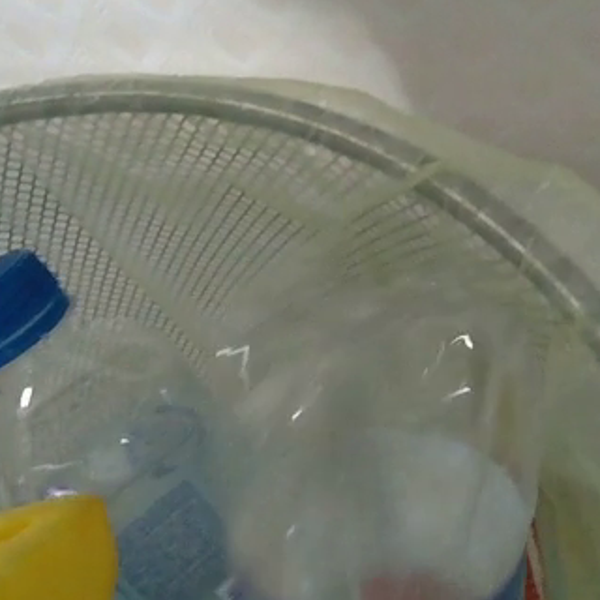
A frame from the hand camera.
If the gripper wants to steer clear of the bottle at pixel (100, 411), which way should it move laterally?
right
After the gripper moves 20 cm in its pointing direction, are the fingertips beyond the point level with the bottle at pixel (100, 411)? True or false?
true
